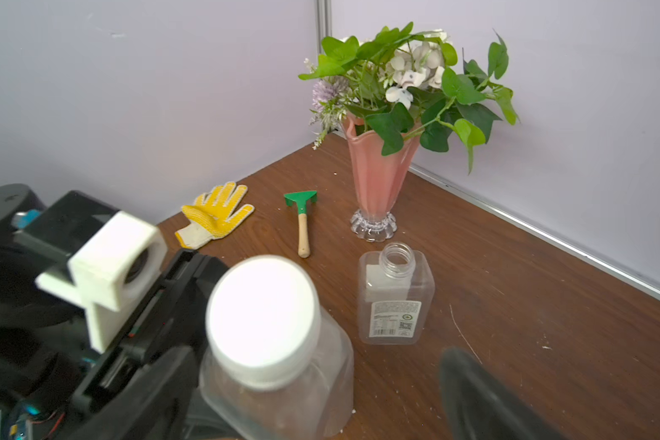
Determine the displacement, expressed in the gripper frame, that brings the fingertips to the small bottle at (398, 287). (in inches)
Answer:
The gripper should go 4.3 in right, 5.7 in down and 7.8 in forward.
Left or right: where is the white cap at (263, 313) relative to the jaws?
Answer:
I'm going with left.
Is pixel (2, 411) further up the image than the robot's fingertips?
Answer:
No.
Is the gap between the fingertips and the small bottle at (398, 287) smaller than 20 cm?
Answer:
no
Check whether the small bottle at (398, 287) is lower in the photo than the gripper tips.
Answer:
No.
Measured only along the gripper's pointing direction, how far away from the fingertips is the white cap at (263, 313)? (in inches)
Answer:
The white cap at (263, 313): 0.2 in.
